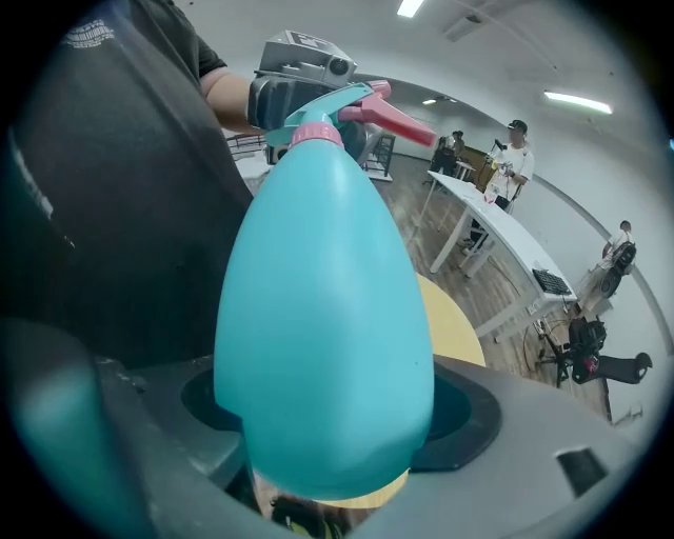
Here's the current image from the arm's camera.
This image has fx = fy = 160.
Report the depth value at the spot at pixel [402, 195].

I'd say 319.4 cm.

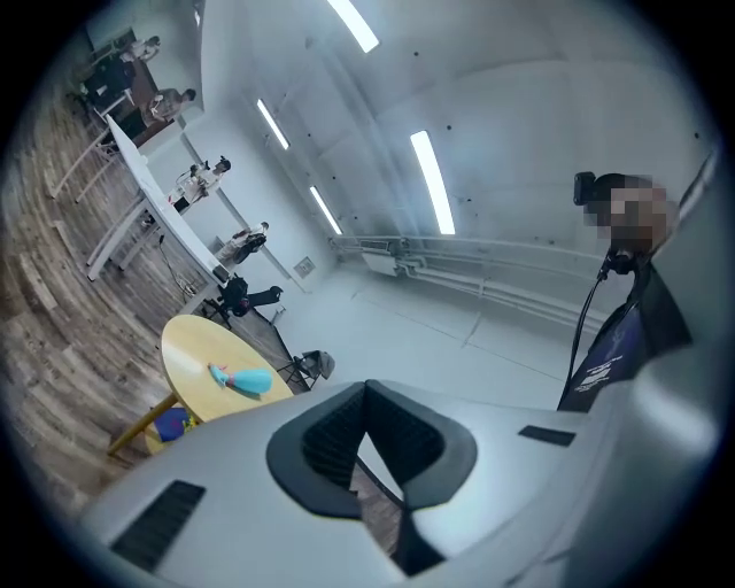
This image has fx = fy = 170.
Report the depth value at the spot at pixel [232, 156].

I'd say 330.6 cm.

